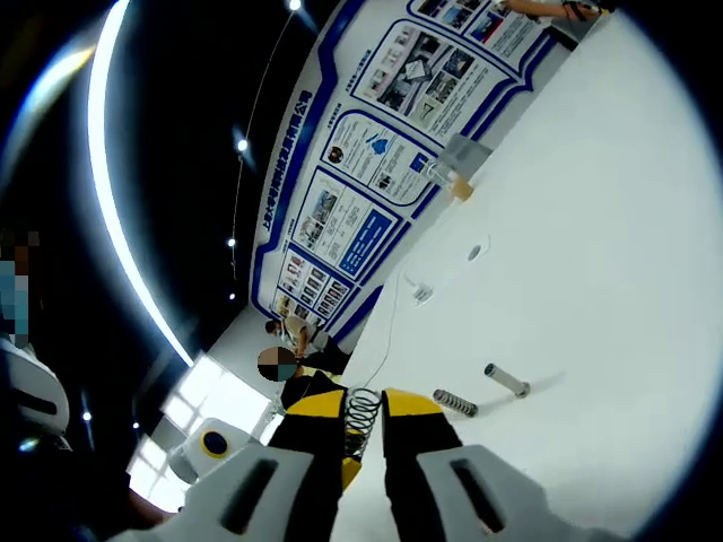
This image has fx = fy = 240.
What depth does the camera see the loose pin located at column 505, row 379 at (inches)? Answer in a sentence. The loose pin located at column 505, row 379 lies at roughly 7 inches from the camera.
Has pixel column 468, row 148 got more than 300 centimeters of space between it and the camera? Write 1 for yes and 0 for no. 0
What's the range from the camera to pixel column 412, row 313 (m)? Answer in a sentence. Seen from the camera, pixel column 412, row 313 lies at a depth of 0.61 meters.
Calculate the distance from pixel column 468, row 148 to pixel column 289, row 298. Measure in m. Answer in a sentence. As the crow flies, pixel column 468, row 148 to pixel column 289, row 298 is 3.58 meters.
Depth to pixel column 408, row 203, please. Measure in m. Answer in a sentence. The depth of pixel column 408, row 203 is 2.25 meters.
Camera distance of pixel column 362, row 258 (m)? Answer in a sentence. From where the picture was taken, pixel column 362, row 258 is about 2.90 meters away.
